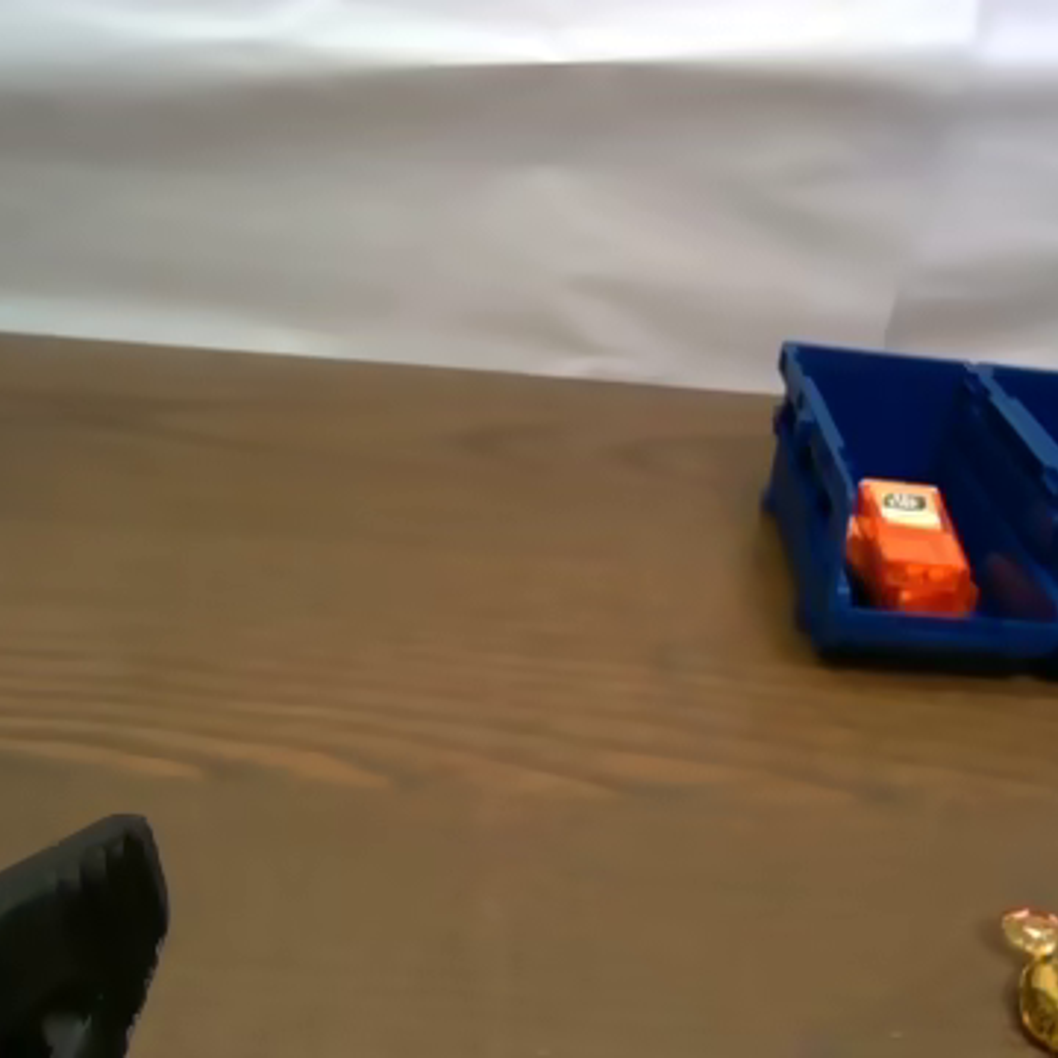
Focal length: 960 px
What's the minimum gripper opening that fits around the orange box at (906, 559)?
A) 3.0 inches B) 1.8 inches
B
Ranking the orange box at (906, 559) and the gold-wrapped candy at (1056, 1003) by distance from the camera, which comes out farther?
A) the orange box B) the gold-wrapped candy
A
